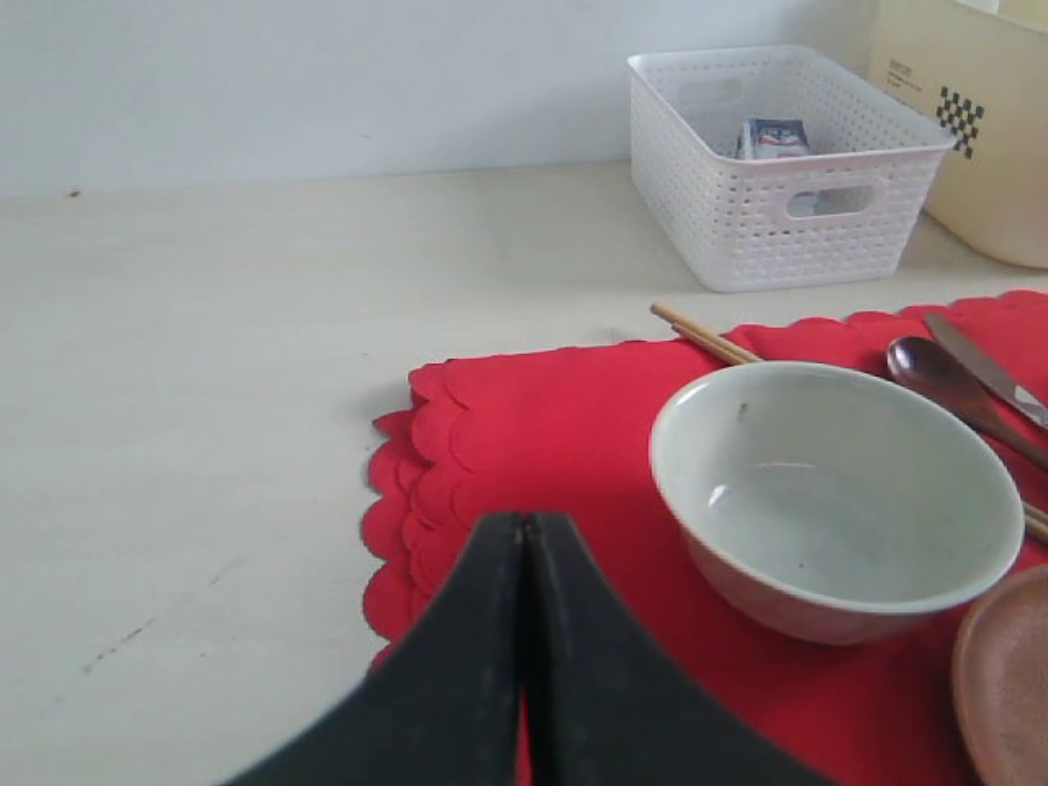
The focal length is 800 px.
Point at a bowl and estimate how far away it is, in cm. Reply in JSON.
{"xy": [835, 493], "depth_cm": 35.1}
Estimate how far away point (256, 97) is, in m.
0.612
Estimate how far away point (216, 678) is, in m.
0.295
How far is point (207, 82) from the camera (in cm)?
60.2
